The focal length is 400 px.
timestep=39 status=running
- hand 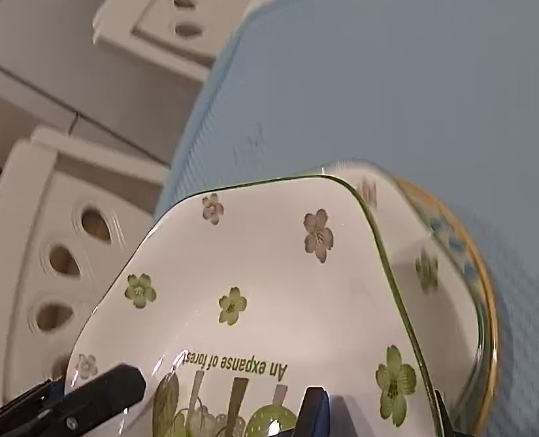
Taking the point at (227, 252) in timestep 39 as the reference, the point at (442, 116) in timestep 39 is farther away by 5 centimetres.
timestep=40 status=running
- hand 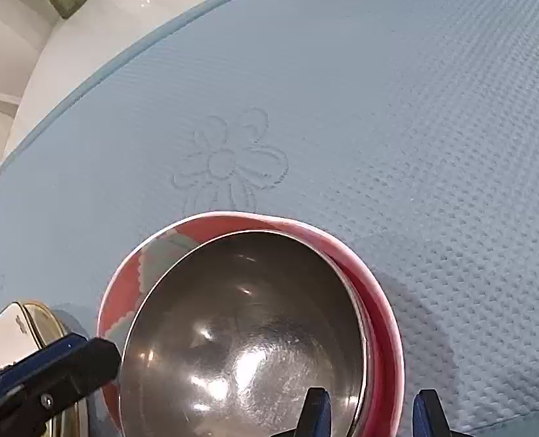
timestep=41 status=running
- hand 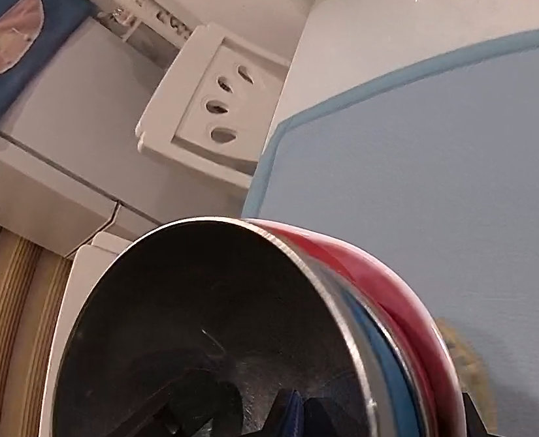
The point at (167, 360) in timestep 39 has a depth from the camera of 19 centimetres.
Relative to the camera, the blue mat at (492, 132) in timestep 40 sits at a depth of 20 centimetres.
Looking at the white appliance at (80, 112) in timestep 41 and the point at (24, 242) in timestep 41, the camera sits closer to the white appliance at (80, 112) in timestep 41.
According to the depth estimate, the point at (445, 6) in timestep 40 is 26 centimetres from the camera.
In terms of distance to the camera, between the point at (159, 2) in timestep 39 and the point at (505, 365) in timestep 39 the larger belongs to the point at (159, 2) in timestep 39.
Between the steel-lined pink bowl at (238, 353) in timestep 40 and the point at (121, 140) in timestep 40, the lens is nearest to the steel-lined pink bowl at (238, 353) in timestep 40.
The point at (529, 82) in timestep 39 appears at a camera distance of 21 centimetres.
